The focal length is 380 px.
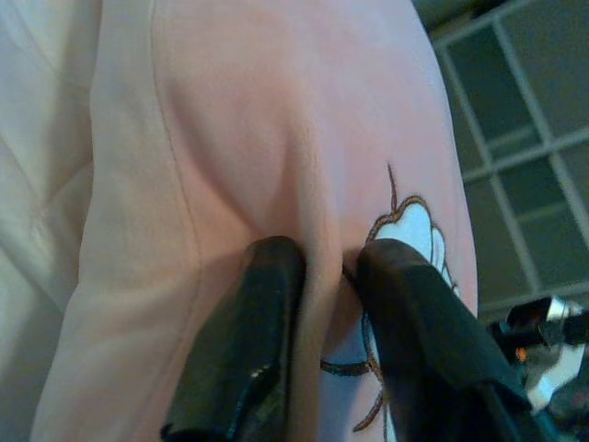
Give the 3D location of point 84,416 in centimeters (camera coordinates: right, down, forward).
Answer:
(-5.5, 5.0, 9.3)

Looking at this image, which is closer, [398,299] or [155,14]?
[398,299]

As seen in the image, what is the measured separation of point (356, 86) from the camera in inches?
5.16

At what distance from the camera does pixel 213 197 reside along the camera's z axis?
0.105 metres

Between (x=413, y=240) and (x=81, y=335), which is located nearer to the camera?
(x=81, y=335)

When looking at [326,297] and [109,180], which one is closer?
[326,297]

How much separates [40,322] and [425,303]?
0.509ft

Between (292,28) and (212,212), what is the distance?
0.063 meters

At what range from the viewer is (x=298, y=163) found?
0.325 ft

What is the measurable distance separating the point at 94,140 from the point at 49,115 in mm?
69

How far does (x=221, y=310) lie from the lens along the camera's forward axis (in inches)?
2.68

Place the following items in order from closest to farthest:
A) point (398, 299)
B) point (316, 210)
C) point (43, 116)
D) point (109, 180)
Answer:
point (398, 299) < point (316, 210) < point (109, 180) < point (43, 116)

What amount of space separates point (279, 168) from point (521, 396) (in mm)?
73

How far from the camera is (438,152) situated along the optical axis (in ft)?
0.551

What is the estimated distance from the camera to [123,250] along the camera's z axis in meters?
0.107

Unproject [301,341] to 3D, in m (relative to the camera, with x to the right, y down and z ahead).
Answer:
(0.001, 0.027, 0.083)

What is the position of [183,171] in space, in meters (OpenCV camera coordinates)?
(-0.032, -0.014, 0.105)

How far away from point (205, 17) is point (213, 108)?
30 millimetres

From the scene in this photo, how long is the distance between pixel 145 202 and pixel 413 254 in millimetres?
76

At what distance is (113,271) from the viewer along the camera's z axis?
0.353 feet

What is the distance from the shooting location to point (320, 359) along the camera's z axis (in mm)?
91

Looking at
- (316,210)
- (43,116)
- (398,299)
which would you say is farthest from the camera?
(43,116)

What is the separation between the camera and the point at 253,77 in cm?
10.4
